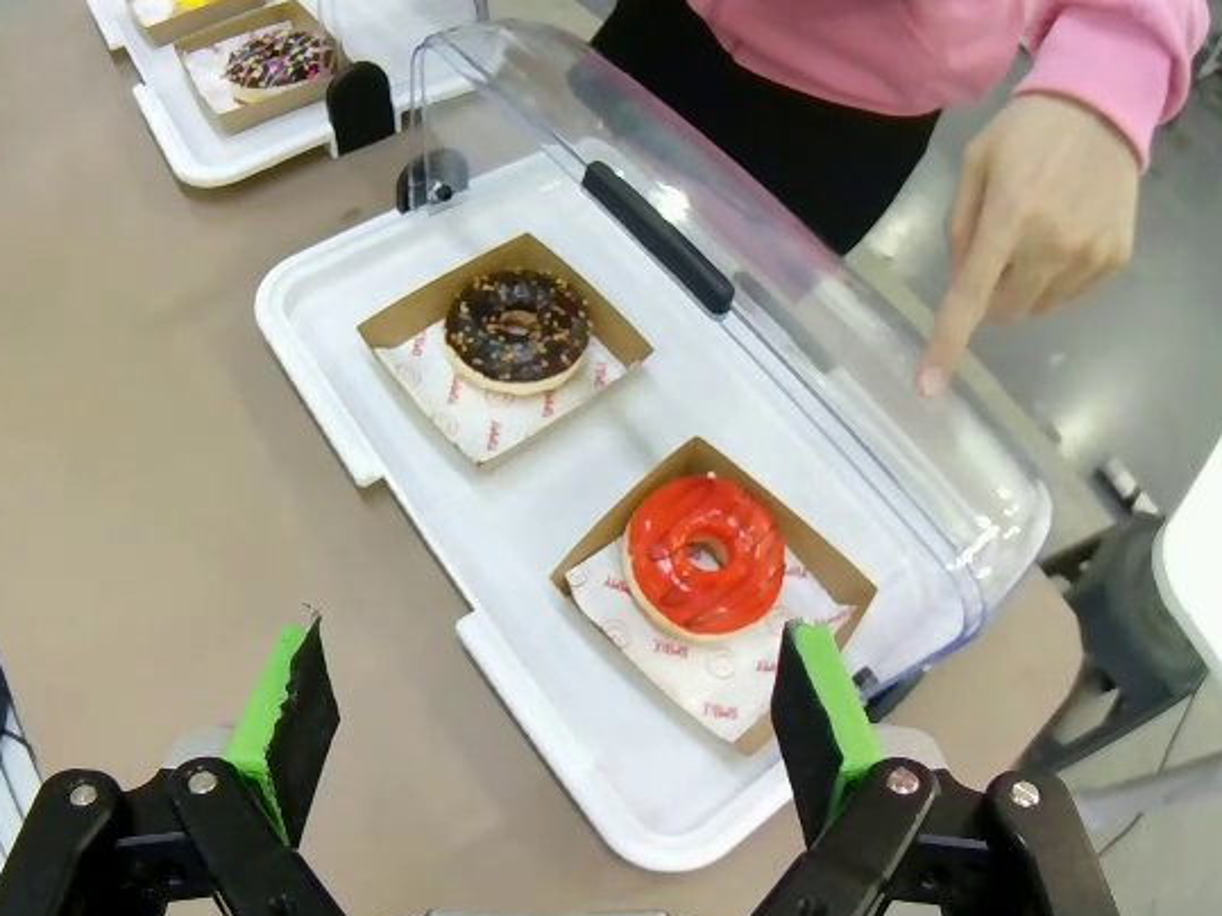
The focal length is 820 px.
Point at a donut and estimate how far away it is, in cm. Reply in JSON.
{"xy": [694, 513], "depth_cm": 44.8}
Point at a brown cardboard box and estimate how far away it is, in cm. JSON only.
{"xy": [844, 581], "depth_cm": 45.0}
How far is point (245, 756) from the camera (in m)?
0.101
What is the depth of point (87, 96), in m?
0.676
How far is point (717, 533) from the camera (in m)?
0.449
